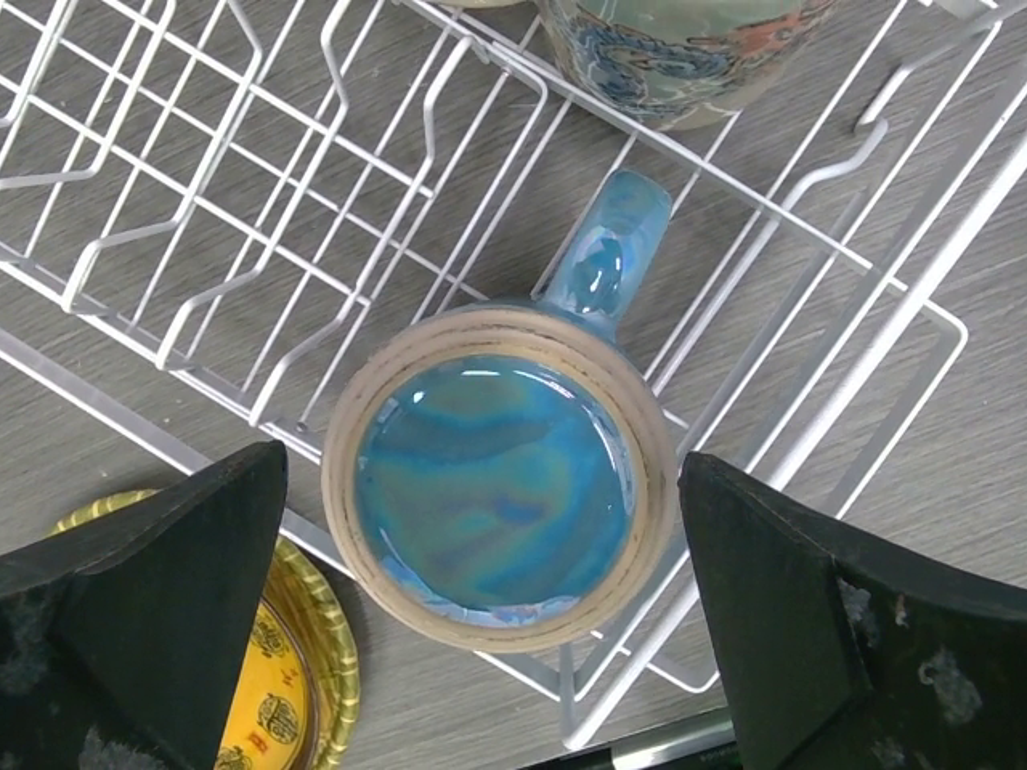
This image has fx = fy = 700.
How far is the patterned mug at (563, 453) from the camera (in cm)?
15.9
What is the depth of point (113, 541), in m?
0.090
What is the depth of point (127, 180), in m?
0.315
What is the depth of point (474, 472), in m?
0.155
